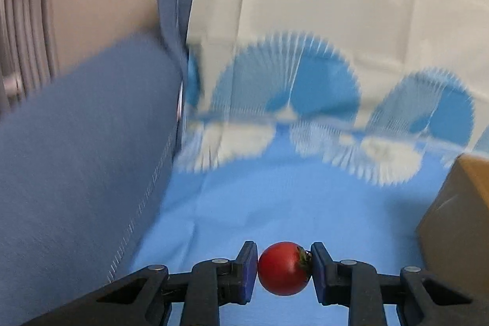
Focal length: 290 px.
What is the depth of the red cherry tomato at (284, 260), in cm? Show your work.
Actual span ~ 2.7 cm
Endpoints: (284, 241), (284, 296)
Span in the image = 296 - 241 = 55 px
Depth = focal length * actual span / span in the image = 290 * 2.7 / 55 = 14.2 cm
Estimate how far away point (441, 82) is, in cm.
51.6
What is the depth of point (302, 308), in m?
0.287
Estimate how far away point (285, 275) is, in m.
0.132
